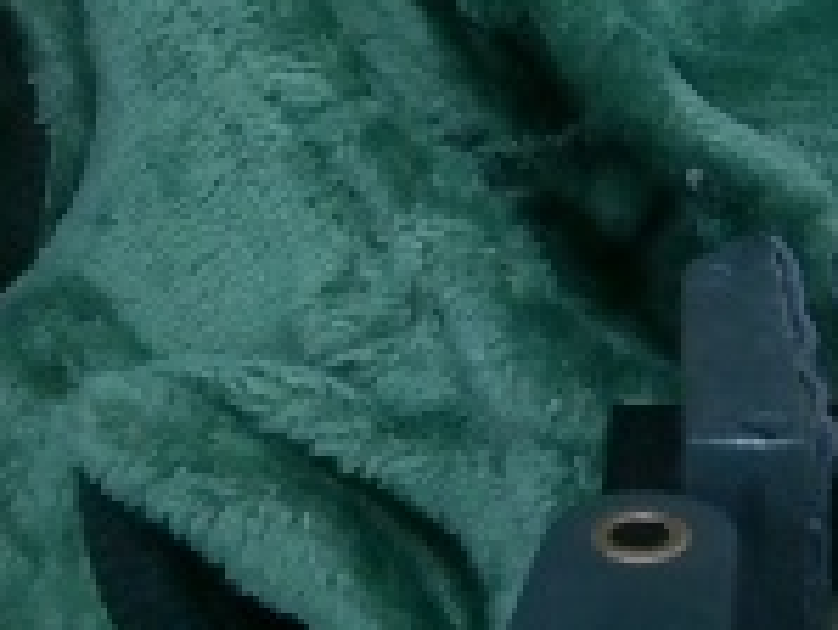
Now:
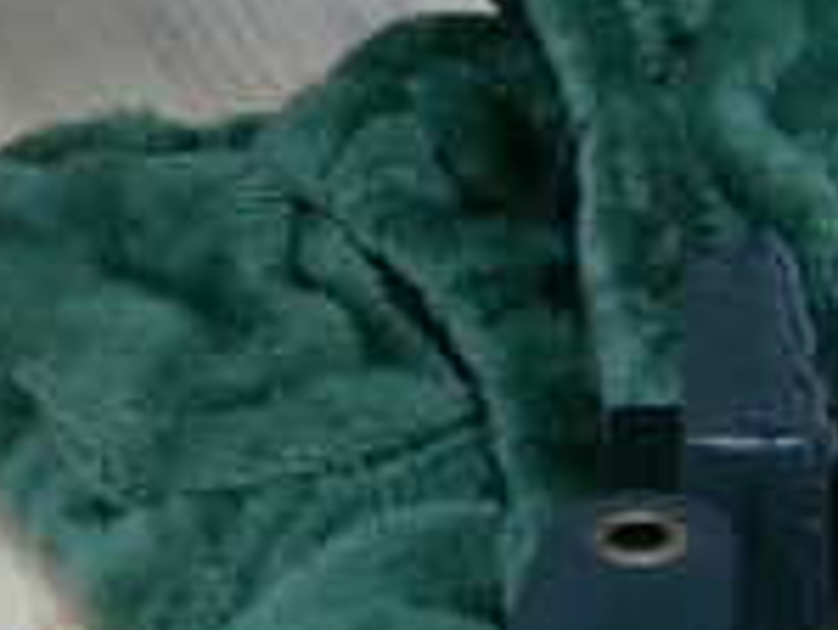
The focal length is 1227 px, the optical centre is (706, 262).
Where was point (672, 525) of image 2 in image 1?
on the gripper
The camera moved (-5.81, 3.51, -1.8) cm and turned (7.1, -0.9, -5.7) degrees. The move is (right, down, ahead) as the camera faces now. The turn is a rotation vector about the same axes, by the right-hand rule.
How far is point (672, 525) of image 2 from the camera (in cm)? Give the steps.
In image 1: it moves with the camera, so can't triangulate
Depth by eye ≈ 7.2 cm
